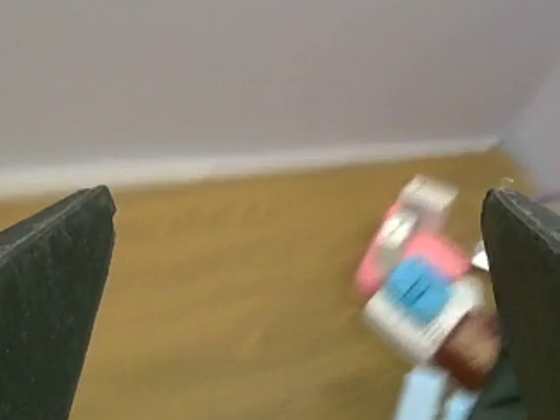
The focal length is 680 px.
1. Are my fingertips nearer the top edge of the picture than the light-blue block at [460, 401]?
Yes.
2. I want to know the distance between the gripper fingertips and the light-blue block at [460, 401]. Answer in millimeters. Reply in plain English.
Estimated at 436 millimetres.
